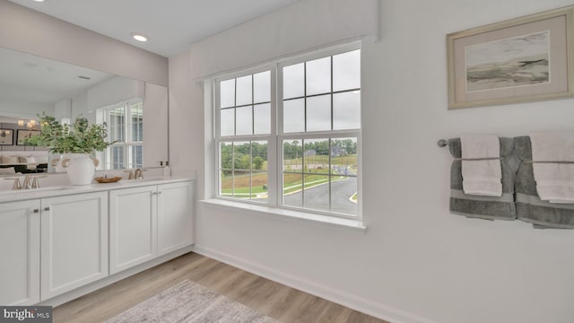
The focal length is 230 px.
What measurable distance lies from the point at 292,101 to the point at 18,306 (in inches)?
102

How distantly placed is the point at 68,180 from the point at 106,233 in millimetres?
724

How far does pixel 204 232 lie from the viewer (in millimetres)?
2801

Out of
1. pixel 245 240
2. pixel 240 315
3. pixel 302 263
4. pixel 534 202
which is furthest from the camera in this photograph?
pixel 245 240

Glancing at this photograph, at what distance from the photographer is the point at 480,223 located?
1.42 m

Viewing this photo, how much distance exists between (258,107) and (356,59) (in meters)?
1.08

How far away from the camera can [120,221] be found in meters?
2.18

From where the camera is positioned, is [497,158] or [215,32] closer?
[497,158]

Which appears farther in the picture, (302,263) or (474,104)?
(302,263)

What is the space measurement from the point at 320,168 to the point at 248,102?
44.0 inches

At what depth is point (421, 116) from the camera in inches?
62.0

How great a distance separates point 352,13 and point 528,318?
87.3 inches

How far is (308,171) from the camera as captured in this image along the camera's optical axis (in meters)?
2.18

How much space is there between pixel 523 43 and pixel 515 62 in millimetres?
102

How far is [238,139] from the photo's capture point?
263 cm

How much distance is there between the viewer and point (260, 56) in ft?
7.25

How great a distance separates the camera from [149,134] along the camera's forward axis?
9.59ft

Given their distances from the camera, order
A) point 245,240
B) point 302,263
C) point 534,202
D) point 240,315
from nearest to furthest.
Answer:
1. point 534,202
2. point 240,315
3. point 302,263
4. point 245,240

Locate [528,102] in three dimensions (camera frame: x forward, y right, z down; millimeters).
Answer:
(1294, 1357, -330)

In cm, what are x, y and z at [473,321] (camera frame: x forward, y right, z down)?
(144, 116, 100)

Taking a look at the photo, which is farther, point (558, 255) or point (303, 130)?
point (303, 130)

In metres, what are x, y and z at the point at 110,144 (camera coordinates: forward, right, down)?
(2.56, -1.96, -0.19)

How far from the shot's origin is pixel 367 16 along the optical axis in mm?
1662
